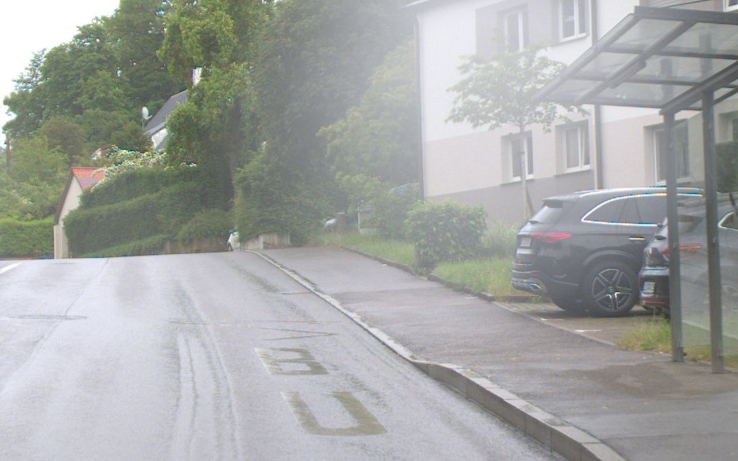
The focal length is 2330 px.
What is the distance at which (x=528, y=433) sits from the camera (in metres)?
16.5

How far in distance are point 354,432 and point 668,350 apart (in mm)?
7321

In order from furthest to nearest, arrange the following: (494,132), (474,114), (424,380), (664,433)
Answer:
(494,132) → (474,114) → (424,380) → (664,433)

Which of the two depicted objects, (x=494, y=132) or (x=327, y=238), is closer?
(x=494, y=132)

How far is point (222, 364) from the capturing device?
23.0 metres

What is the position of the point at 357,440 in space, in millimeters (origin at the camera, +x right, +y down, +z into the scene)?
(-75, 1384, 15437)

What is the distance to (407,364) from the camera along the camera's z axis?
76.7ft

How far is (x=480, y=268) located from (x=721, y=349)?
647 inches

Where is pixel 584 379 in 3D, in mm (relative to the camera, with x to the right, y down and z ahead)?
(1752, 1206, 18962)

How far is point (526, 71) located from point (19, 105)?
2762 cm

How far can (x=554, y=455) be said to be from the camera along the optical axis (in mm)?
15119

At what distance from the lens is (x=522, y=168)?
170ft

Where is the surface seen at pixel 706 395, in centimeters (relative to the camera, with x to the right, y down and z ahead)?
(247, 120, 1712)

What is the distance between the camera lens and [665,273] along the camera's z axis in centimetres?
2548

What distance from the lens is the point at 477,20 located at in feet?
175

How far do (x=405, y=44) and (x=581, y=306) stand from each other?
35656mm

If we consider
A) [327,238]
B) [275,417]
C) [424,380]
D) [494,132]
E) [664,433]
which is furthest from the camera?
[327,238]

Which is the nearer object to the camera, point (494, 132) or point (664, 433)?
point (664, 433)

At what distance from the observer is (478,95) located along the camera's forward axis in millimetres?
53326

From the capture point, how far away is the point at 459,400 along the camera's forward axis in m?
18.9

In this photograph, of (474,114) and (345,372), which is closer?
(345,372)

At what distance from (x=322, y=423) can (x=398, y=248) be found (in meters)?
33.5

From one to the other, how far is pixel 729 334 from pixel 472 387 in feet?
8.45
